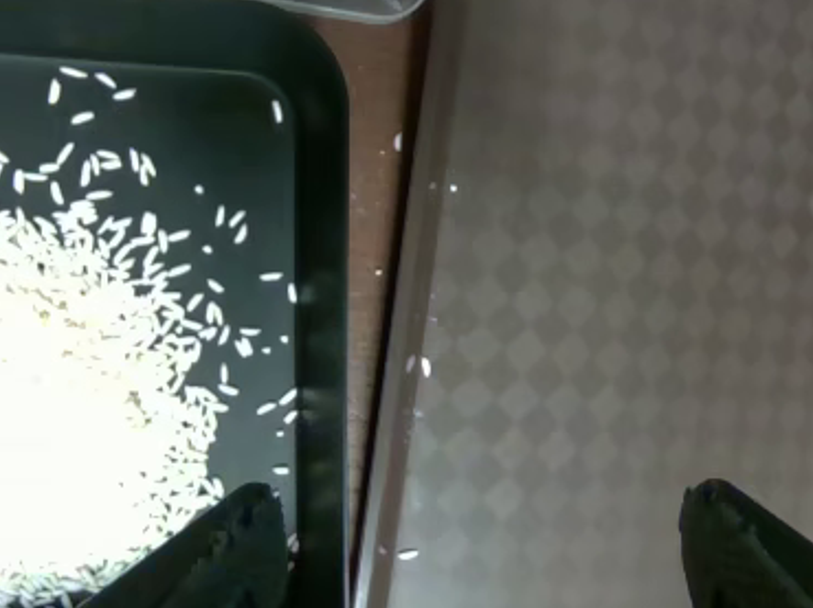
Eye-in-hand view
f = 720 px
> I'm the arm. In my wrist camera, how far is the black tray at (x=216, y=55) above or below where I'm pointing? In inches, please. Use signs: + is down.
-1.4
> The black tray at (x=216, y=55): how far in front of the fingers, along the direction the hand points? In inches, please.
5.7
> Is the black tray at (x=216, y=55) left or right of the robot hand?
left
